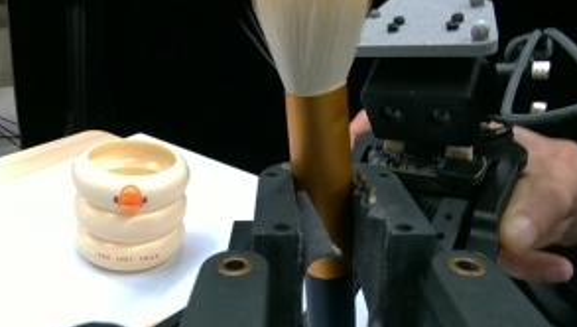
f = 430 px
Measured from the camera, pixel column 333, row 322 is twelve centimetres away.
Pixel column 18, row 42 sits one hundred fourteen centimetres from the camera.
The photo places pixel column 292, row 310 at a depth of eight centimetres.
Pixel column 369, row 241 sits nine centimetres from the camera.
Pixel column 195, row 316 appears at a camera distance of six centimetres.
